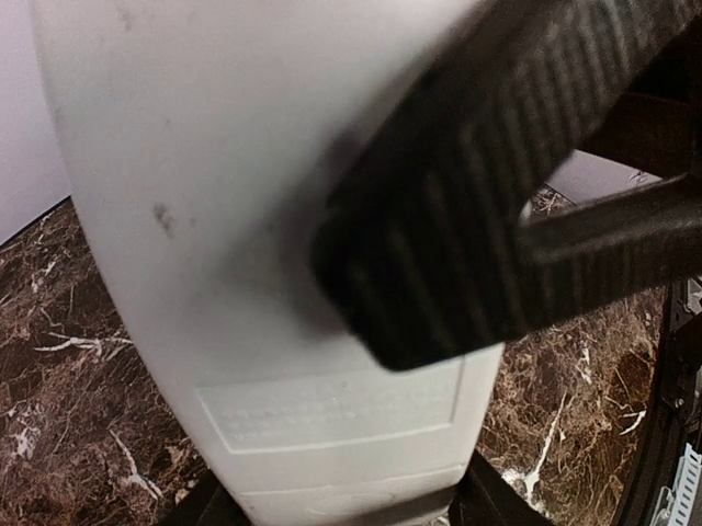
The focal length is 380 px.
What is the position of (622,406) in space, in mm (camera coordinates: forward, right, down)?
(315, 309, 156)

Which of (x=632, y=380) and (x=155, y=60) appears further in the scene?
(x=632, y=380)

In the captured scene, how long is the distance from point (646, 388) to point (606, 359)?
0.074 metres

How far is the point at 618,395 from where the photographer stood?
32.2cm

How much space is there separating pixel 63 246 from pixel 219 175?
43.9 centimetres

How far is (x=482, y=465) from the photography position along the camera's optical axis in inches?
3.08

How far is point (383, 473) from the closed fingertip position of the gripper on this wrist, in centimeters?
2.8

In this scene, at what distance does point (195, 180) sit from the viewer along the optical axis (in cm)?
3.8

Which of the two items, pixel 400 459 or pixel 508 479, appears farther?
pixel 508 479

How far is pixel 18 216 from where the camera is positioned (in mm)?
357

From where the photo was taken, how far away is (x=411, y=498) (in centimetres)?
7.6

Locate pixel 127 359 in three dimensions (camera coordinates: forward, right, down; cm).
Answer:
(29.1, -19.1, 8.5)

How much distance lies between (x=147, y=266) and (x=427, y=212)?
0.033 m

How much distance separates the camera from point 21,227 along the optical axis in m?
0.366

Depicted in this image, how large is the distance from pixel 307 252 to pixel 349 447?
0.039 metres

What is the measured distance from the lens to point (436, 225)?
0.036 meters

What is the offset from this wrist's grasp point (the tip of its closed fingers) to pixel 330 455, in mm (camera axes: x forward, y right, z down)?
(-30, -4, -19)

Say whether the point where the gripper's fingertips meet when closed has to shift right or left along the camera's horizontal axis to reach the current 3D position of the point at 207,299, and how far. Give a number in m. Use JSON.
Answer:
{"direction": "left", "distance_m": 0.019}

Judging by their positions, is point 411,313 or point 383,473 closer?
point 411,313

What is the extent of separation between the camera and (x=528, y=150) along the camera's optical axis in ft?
0.110

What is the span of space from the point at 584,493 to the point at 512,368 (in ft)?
0.491

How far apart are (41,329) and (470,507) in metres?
0.395

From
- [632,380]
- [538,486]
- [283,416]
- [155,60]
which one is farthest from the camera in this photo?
[632,380]

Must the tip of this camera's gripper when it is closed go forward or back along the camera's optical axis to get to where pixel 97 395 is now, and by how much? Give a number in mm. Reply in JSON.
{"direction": "forward", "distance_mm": 174}

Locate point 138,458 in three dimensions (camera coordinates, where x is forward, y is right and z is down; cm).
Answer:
(24.4, -16.3, 15.5)

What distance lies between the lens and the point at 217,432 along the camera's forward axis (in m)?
0.056

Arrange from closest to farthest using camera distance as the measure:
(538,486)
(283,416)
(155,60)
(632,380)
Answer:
(155,60)
(283,416)
(538,486)
(632,380)
